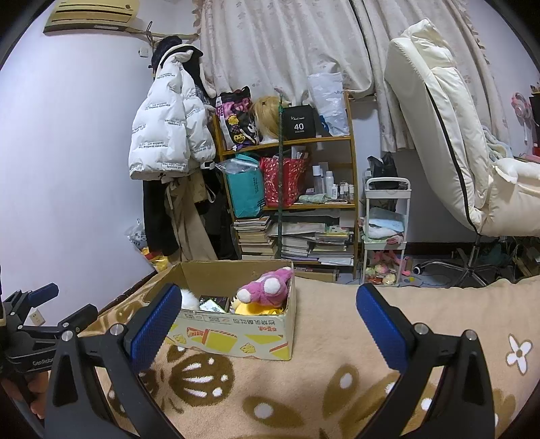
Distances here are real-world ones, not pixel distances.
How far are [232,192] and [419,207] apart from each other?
1.12 metres

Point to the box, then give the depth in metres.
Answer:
(236,331), 0.266 metres

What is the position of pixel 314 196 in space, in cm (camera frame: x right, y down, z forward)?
(22.5, -13.9, 102.2)

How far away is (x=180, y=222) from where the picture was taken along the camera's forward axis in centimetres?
113.2

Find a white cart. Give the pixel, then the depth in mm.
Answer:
(386, 233), 790 mm

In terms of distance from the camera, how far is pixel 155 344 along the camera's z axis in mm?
71

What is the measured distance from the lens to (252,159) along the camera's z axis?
1.02 meters

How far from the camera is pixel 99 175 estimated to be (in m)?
0.90

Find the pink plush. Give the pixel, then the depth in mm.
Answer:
[266,286], 255 mm

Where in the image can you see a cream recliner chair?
(446,135)

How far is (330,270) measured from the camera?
1117 mm

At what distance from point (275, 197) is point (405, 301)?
2.629 feet

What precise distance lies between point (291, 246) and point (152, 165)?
0.81 meters

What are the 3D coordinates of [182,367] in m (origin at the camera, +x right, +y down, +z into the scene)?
(-0.150, 0.248, 0.277)

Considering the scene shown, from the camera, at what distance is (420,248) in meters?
1.11

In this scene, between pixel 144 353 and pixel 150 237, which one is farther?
pixel 150 237

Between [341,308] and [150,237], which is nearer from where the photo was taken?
[341,308]

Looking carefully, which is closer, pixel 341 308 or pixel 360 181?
pixel 341 308

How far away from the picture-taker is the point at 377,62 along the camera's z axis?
723 millimetres

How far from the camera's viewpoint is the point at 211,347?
0.966 ft

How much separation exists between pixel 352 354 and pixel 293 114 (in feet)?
3.13
